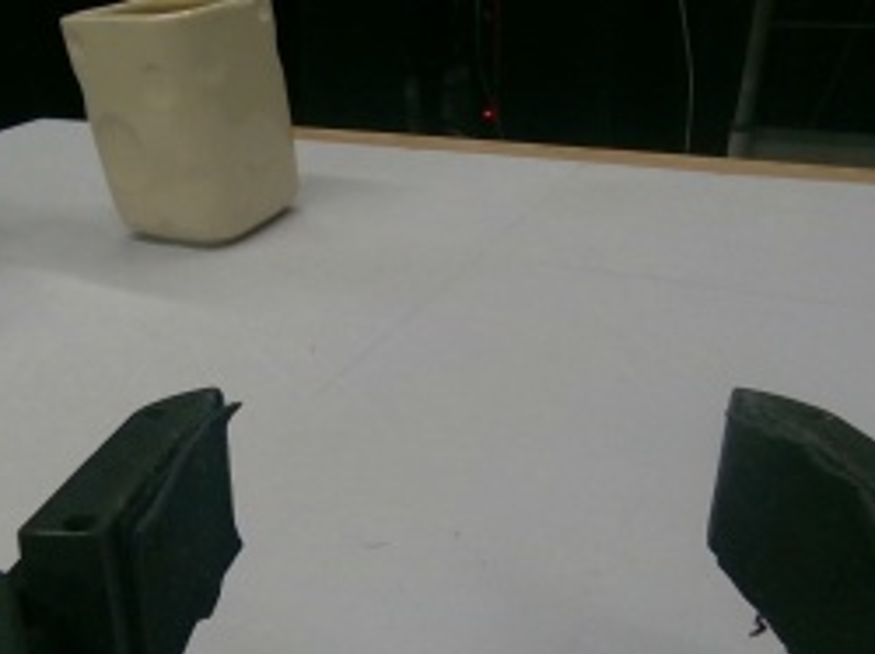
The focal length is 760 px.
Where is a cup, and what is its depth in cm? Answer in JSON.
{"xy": [180, 71], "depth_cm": 33.5}
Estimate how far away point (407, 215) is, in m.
0.41
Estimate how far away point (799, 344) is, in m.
0.27
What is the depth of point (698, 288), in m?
0.31
